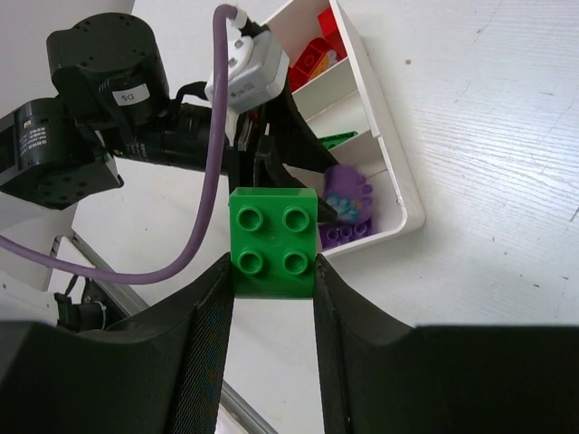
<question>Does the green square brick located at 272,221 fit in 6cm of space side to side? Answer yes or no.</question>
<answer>Yes.</answer>
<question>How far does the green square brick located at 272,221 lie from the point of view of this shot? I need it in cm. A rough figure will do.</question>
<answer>13</answer>
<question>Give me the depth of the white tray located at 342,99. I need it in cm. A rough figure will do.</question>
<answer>43</answer>
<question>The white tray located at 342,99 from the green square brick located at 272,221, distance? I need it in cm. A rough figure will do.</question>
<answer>35</answer>
